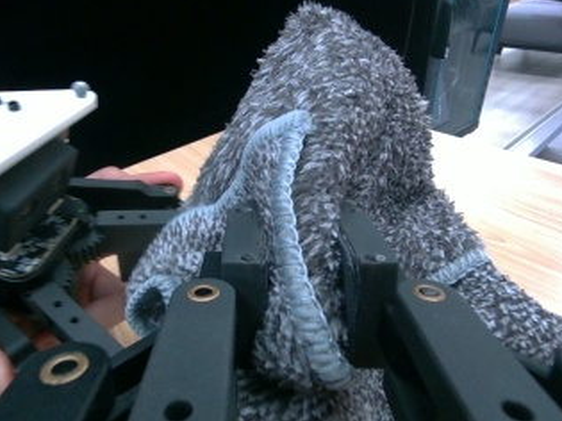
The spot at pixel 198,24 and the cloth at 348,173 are 103.6 cm apart.
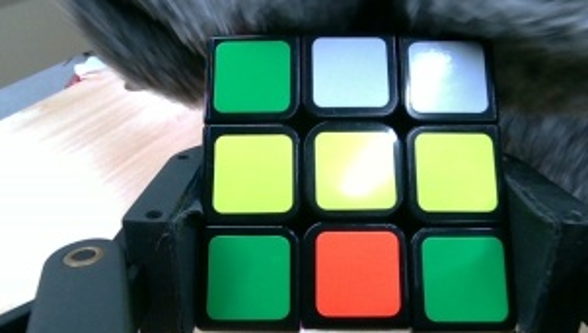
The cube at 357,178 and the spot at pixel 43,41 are 171.6 cm apart.
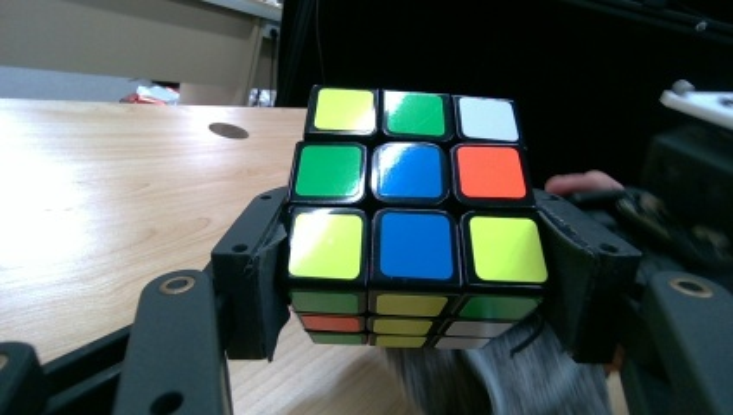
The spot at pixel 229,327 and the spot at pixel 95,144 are 35.7 cm apart.
